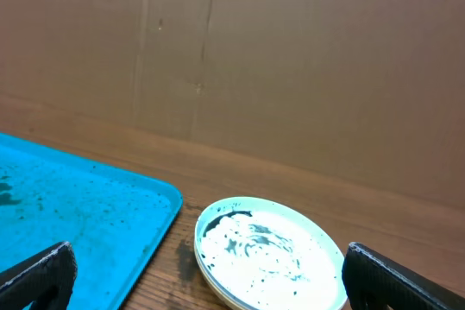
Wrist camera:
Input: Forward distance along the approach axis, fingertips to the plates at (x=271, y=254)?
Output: about 189 millimetres
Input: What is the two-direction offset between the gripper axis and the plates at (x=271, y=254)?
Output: 76 millimetres to the right; 183 millimetres down
